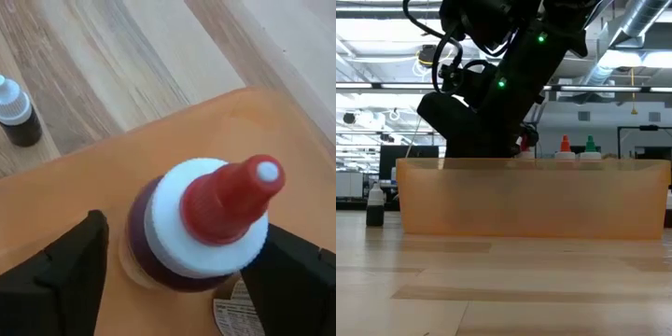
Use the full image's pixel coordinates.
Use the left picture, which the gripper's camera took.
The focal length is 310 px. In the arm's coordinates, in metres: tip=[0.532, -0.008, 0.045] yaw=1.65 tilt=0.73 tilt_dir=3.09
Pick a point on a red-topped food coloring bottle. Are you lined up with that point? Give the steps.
Red-topped food coloring bottle: at (202, 224)
Where the gripper would land if lowered straight down: (171, 221)
Offset right in the image ≈ -0.004 m
Offset up in the image ≈ -0.011 m
Image right, in the arm's axes = (cos(yaw), sin(yaw)) = (cos(1.65), sin(1.65)) = (-0.079, 0.997)
Image up, in the arm's axes = (-sin(yaw), cos(yaw)) = (-0.997, -0.079)
Move = offset right × image right + offset up × image up = -0.004 × (-0.079, 0.997) + (-0.011) × (-0.997, -0.079) = (0.011, -0.003) m
Goal = tip + move = (0.532, -0.008) + (0.011, -0.003) = (0.543, -0.011) m
Distance to move = √(0.011² + (-0.003)²) = 0.011 m
Lined up (within 0.02 m)? 0.011 < 0.02, so yes
